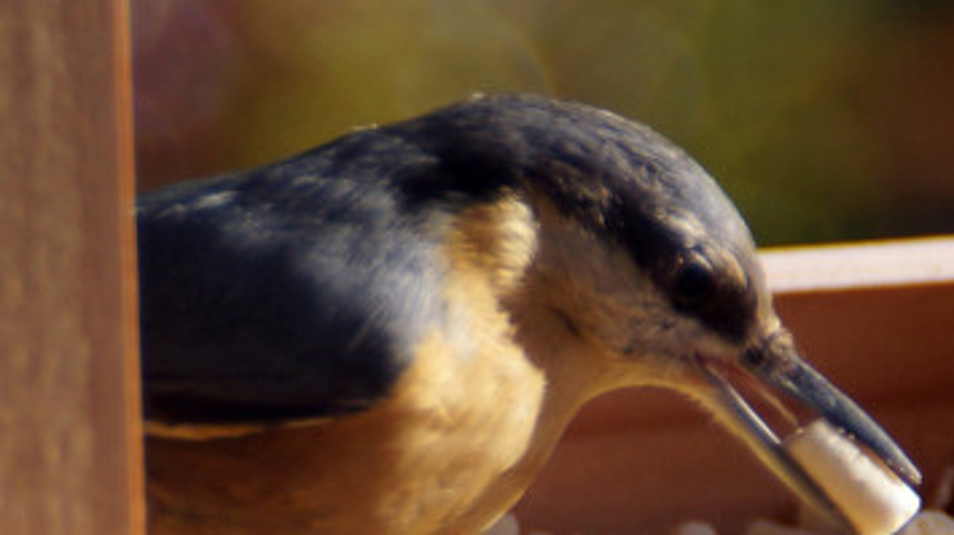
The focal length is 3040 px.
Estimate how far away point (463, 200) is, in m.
0.30
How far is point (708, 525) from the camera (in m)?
0.36
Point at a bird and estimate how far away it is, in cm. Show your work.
Pixel: (425, 348)
Edge pixels: (146, 455), (748, 229)
Size in pixels = sqrt((748 - 146)^2 + (455 - 229)^2) = 643 px
Real size: about 6.1 cm
Distance = focal length * real size / size in pixels = 3040 * 6.1 / 643 = 28.8 cm
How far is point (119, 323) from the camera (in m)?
0.20
